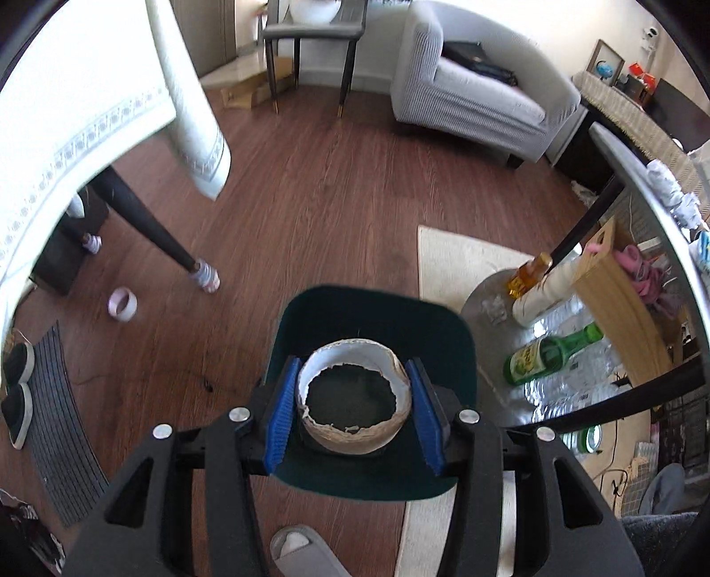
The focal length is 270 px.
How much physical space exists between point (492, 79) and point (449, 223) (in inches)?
28.14

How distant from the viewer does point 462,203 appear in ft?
2.732

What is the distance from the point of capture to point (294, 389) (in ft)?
0.353

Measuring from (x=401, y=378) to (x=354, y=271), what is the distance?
0.550 metres

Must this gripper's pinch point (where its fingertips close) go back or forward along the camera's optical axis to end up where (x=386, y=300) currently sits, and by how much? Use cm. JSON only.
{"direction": "forward", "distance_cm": 18.6}

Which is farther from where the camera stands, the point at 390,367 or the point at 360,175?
the point at 360,175

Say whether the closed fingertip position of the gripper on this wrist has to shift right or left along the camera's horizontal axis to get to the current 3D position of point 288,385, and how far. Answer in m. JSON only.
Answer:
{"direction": "left", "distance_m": 0.024}

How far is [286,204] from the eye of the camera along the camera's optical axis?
29.08 inches

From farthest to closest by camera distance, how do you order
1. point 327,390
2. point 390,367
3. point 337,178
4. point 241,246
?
point 337,178 → point 241,246 → point 327,390 → point 390,367

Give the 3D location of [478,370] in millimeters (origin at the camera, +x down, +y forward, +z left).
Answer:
(134, 431, -222)

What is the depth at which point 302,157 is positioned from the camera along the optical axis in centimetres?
85.4

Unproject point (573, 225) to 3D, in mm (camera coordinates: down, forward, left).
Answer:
(-319, 923, -1018)

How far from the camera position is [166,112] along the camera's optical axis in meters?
0.184

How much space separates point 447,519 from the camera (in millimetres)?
398

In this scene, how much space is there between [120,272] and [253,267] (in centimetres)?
43.8

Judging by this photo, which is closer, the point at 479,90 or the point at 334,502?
the point at 334,502

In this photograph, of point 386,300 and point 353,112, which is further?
point 353,112

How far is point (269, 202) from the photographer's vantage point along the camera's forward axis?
2.417ft

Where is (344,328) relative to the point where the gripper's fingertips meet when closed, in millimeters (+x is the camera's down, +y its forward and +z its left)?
(16, 268, 12)

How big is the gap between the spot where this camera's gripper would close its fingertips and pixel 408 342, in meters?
0.291

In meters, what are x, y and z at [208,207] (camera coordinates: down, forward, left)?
(-0.261, 0.709, 0.432)

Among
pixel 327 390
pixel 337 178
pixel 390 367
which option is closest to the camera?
pixel 390 367

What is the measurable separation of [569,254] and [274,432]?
0.585m

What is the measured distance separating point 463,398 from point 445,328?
0.295 feet

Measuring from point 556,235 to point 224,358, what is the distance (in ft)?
3.934

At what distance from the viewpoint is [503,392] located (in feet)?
1.357

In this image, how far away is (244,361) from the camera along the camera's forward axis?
1.720 ft
